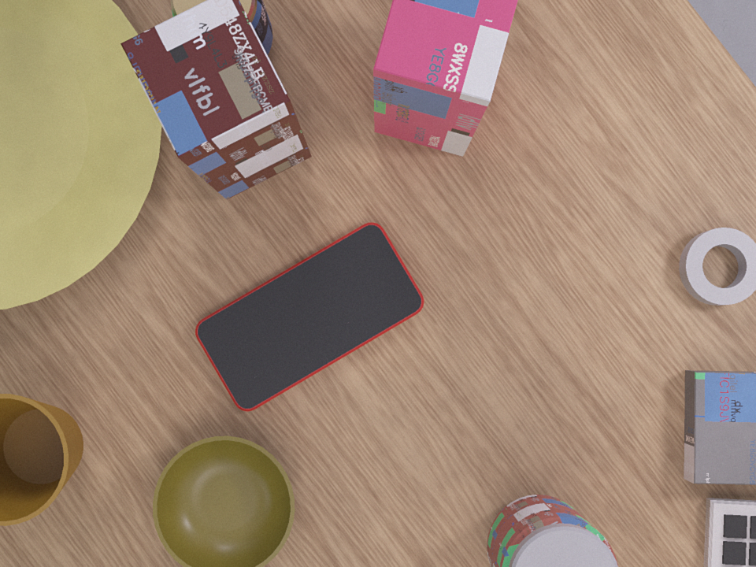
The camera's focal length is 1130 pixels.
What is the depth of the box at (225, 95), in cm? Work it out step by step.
Physical span ≈ 6.9 cm
Endpoints: (163, 126), (274, 71)
Span in the image = √((274 − 163)² + (126 − 71)²) = 124 px
Distance from the camera = focal length × physical span ÷ span in the image = 1130 × 6.9 ÷ 124 = 62.9 cm
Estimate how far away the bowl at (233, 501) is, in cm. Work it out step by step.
Physical span ≈ 9.9 cm
Endpoints: (153, 501), (294, 501)
Span in the image = 294 − 153 = 141 px
Distance from the camera = focal length × physical span ÷ span in the image = 1130 × 9.9 ÷ 141 = 79.3 cm
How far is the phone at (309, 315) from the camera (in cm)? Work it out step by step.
Physical span ≈ 15.7 cm
Endpoints: (216, 371), (402, 261)
Span in the image = √((402 − 216)² + (371 − 261)²) = 216 px
Distance from the camera = focal length × physical span ÷ span in the image = 1130 × 15.7 ÷ 216 = 82.1 cm
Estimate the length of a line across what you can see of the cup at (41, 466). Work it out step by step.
Physical span ≈ 7.1 cm
Endpoints: (41, 402), (41, 512)
Span in the image = 512 − 402 = 110 px
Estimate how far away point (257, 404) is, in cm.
82.1
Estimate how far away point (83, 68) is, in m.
0.833
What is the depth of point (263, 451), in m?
0.798
